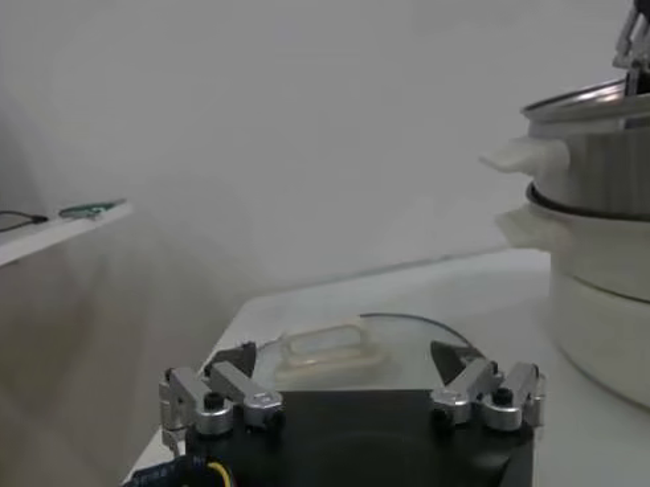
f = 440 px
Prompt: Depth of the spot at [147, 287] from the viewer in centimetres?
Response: roughly 77.4 cm

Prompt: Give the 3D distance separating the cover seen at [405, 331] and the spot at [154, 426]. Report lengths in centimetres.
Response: roughly 61.6 cm

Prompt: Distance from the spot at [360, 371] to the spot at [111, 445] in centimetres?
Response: roughly 71.3 cm

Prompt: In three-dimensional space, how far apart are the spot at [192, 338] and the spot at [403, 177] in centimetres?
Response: roughly 46.9 cm

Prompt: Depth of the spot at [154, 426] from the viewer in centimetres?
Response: roughly 85.3 cm

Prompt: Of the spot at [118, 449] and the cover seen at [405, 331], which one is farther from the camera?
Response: the spot at [118, 449]

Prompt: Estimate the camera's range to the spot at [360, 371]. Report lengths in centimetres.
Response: roughly 43.1 cm

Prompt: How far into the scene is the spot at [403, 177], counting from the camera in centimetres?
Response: roughly 67.2 cm

